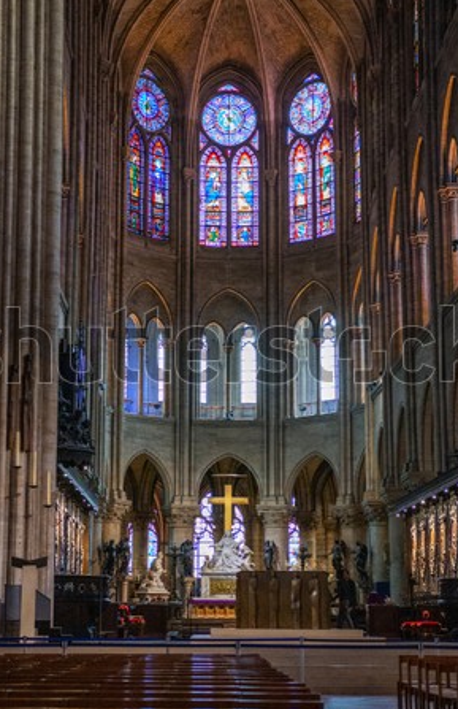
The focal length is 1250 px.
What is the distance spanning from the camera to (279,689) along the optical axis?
22.7 feet

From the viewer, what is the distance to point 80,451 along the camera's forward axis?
2678 cm

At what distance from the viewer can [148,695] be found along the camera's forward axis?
252 inches

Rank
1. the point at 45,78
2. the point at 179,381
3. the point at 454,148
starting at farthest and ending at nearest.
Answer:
the point at 179,381 > the point at 454,148 > the point at 45,78

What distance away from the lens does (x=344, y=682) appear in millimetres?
17531

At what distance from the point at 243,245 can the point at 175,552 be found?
53.6 ft

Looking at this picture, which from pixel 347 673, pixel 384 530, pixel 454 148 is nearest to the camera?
pixel 347 673

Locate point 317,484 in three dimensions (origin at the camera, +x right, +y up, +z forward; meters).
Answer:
(3.71, -5.44, 52.46)

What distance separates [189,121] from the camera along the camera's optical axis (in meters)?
53.1

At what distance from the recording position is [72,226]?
34.6m

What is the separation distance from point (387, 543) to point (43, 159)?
2288cm

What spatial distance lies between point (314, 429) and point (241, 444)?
3035 mm

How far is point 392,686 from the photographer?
17862 mm

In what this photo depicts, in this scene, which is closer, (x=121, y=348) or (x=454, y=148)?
(x=454, y=148)

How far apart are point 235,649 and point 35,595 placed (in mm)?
3759

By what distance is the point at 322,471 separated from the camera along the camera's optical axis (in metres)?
52.2

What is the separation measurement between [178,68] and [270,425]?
51.4ft

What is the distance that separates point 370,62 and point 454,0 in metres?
12.1

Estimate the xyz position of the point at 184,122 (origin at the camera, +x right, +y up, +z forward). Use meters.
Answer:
(-1.88, 9.81, 53.20)

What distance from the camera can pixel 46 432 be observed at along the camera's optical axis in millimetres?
23005

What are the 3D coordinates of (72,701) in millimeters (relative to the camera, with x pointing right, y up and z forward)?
(-746, -1651, 5951)

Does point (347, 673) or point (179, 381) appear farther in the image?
point (179, 381)

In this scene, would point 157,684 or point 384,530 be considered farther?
point 384,530
